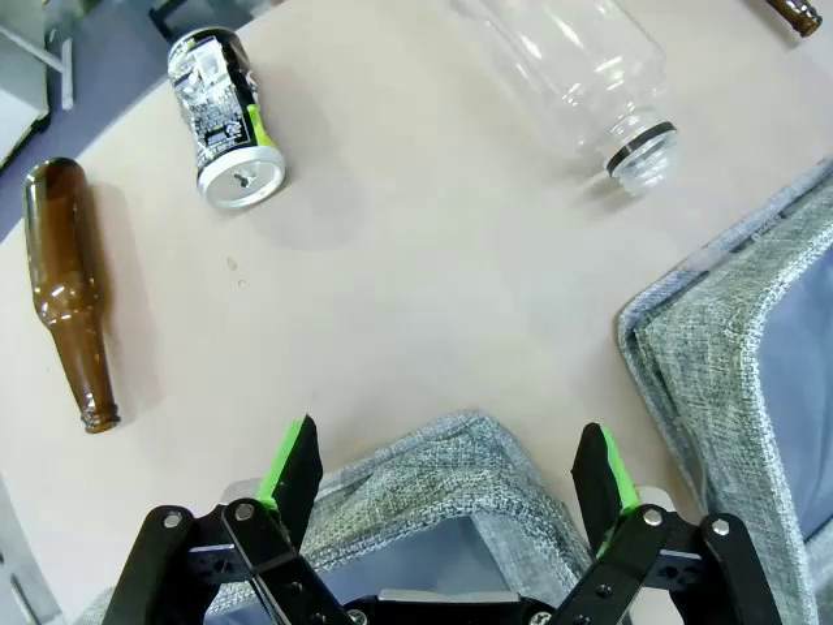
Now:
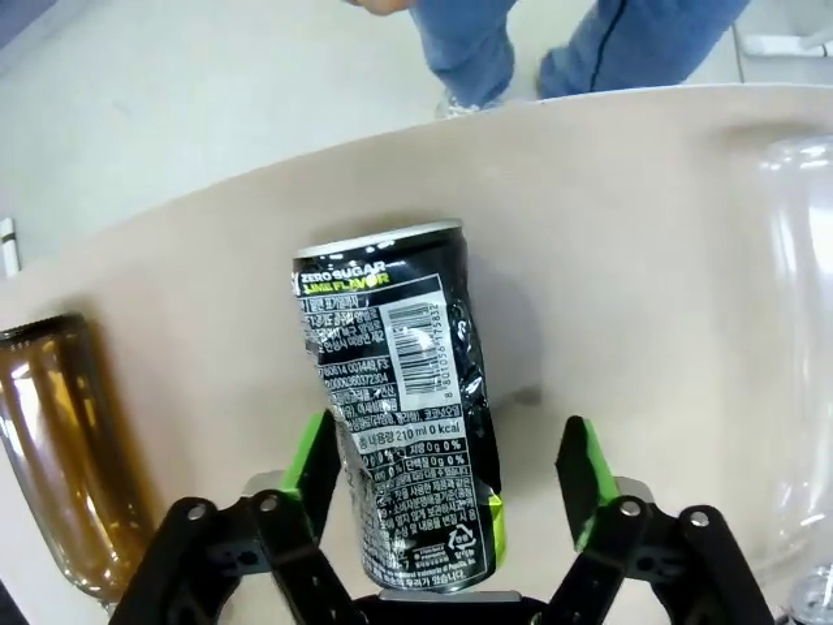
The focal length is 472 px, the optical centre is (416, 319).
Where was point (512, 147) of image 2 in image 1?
[270, 20]
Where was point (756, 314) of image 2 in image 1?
[430, 21]
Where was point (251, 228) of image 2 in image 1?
[165, 98]
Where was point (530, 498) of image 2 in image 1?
[317, 160]
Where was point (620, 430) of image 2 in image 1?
[359, 102]
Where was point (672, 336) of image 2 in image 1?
[373, 49]
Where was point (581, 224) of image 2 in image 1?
[306, 30]
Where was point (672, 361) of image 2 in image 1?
[378, 59]
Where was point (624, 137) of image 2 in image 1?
out of view
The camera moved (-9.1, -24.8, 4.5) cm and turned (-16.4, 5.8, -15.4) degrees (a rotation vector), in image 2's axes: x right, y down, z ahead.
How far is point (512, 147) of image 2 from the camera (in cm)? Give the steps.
Match in image 1: (270, 20)
Lens distortion: too large to triangulate
Depth ≈ 15.2 cm
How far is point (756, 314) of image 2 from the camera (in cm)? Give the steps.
Match in image 1: (430, 21)
Lens distortion: too large to triangulate
Depth ≈ 15.5 cm
